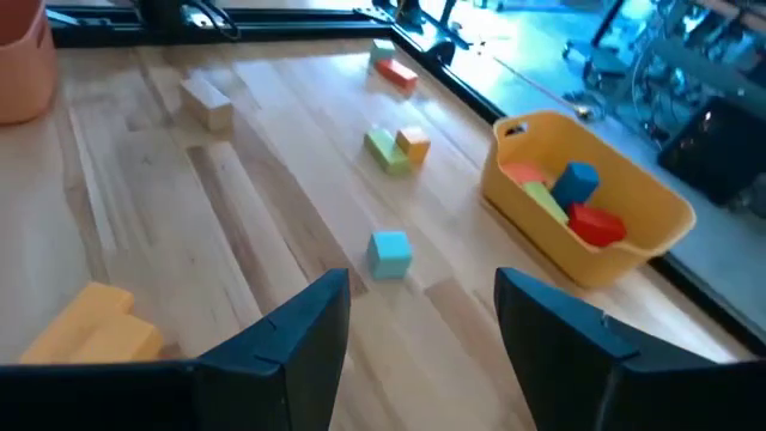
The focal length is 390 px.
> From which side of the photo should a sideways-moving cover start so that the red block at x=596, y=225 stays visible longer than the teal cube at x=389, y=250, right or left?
left
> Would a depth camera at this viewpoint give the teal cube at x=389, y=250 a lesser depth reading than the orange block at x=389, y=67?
yes
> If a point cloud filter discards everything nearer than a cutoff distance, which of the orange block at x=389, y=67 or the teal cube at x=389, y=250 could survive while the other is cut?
the orange block
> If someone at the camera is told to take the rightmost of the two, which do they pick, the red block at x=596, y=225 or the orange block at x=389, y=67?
the red block
